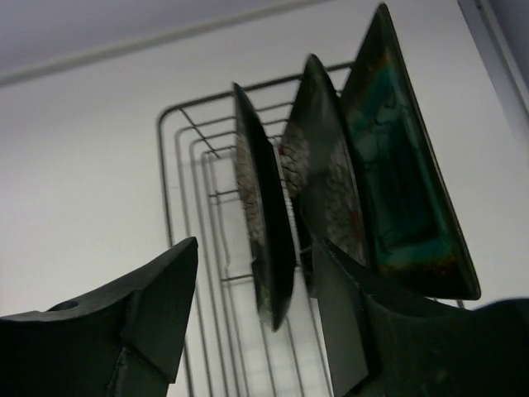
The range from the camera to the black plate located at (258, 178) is 0.223 m.
